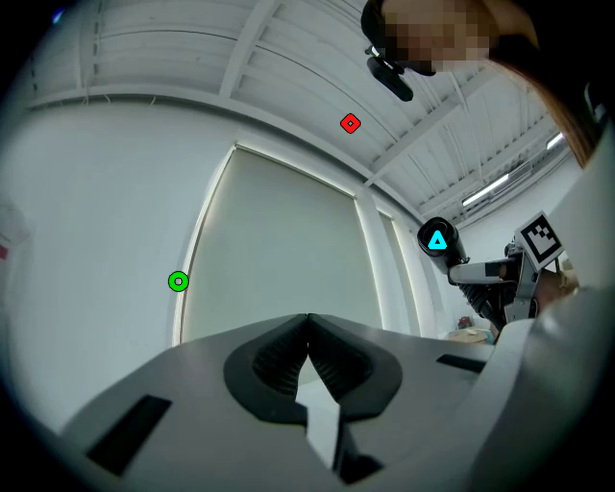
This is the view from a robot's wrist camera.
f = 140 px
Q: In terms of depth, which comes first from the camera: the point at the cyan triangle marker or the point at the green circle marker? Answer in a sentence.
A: From the camera's viewpoint, the closer of the point at the cyan triangle marker and the point at the green circle marker is the point at the cyan triangle marker.
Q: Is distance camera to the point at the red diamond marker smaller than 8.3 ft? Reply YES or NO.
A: YES.
